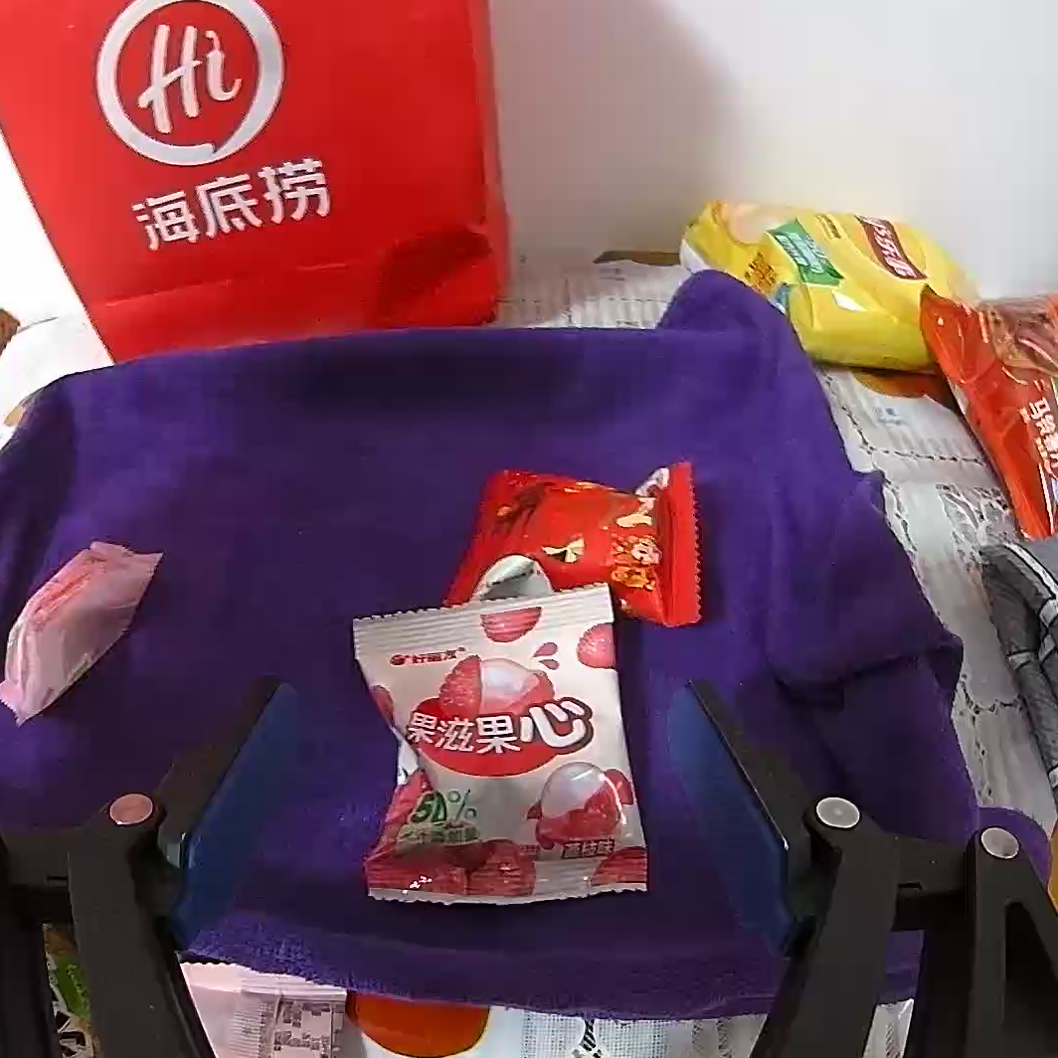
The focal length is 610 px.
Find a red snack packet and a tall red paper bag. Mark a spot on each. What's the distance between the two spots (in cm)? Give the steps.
Red snack packet: pixel (588, 542), depth ≈ 16.1 cm
Tall red paper bag: pixel (264, 109), depth ≈ 18.5 cm
Offset in the image plane ≈ 20.0 cm
Depth offset = 18.5 - 16.1 = 2.4 cm
Total distance = √(offset in the image plane² + depth offset²) = √(20.0² + 2.4²) = 20.1 cm
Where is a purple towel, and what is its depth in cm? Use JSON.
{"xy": [324, 467], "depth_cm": 22.2}
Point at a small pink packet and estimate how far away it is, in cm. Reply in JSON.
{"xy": [76, 626], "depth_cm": 16.2}
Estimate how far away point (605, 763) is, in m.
0.132
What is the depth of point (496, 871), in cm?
12.1
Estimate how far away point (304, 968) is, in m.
0.090
